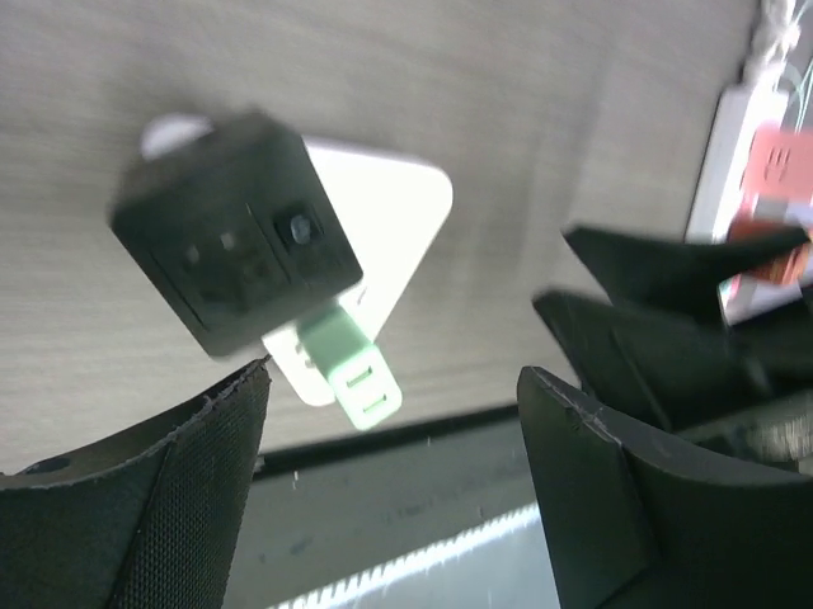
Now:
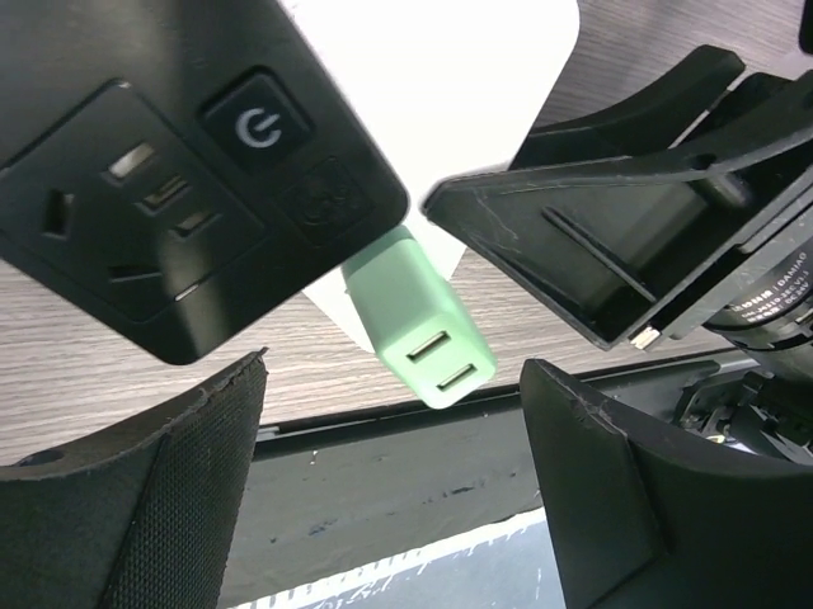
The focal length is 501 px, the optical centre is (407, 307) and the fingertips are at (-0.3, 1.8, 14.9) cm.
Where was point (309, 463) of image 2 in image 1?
[290, 485]
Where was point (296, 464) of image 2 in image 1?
[278, 486]
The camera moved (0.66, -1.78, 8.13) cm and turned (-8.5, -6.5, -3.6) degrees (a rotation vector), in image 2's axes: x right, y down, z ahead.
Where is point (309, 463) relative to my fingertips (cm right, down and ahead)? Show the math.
In image 1: (290, 485)
Lens distortion: small
With the camera's turn undone = (290, 485) rotated by (8.5, 6.5, 3.6) degrees = (344, 397)
Shift in y = 397 - 463 = -66 px
Pixels from centre = 397 - 307 = 90 px
Depth = (focal length * move down - pixels from centre * move ahead) / shift = (501 * (-1.78) - 90 * 8.13) / (-66) = (-891.78 - 731.7) / (-66) = -1623.48 / (-66) = 24.6 cm
Right of the camera = (x - centre x) * depth / focal length = (309 - 407) * 24.6 / 501 = -4.8 cm
Down from the camera = (y - centre y) * depth / focal length = (463 - 307) * 24.6 / 501 = 7.7 cm
From the fingertips = (right, down, depth) - fingertips = (-4.8, 7.7, 24.6) - (-0.3, 1.8, 14.9) = (-4.5, 5.9, 9.7) cm
Between the fingers? no
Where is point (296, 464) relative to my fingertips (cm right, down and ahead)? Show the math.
In image 1: (278, 486)
Lens distortion: small
With the camera's turn undone = (278, 486) rotated by (8.5, 6.5, 3.6) degrees = (333, 397)
Shift in y = 397 - 464 = -67 px
Pixels from centre = 397 - 307 = 90 px
Depth = (focal length * move down - pixels from centre * move ahead) / shift = (501 * (-1.78) - 90 * 8.13) / (-67) = (-891.78 - 731.7) / (-67) = -1623.48 / (-67) = 24.2 cm
Right of the camera = (x - centre x) * depth / focal length = (296 - 407) * 24.2 / 501 = -5.4 cm
Down from the camera = (y - centre y) * depth / focal length = (464 - 307) * 24.2 / 501 = 7.6 cm
From the fingertips = (right, down, depth) - fingertips = (-5.4, 7.6, 24.2) - (-0.3, 1.8, 14.9) = (-5.1, 5.8, 9.3) cm
Between the fingers? no
